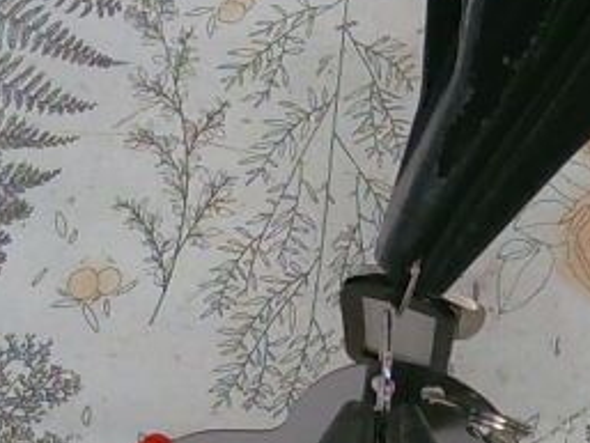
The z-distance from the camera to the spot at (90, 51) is 31 centimetres.
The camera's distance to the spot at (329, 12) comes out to 31 centimetres.
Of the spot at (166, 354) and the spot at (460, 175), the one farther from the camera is the spot at (166, 354).
